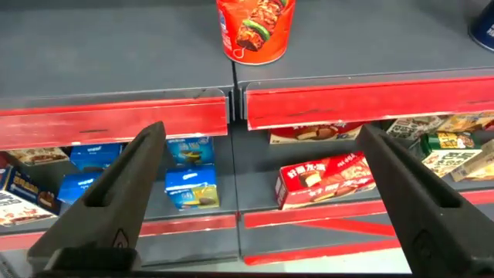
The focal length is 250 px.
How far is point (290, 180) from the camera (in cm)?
49.8
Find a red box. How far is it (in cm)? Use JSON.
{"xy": [316, 181], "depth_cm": 49.7}
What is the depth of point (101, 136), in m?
0.239
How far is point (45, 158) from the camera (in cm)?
57.5
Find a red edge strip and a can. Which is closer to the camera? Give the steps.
Red edge strip: at (187, 225), depth ≈ 56.9 cm
Can: at (255, 19), depth ≈ 20.5 cm
Comparison: 20.5 < 56.9
Closer to the camera: can
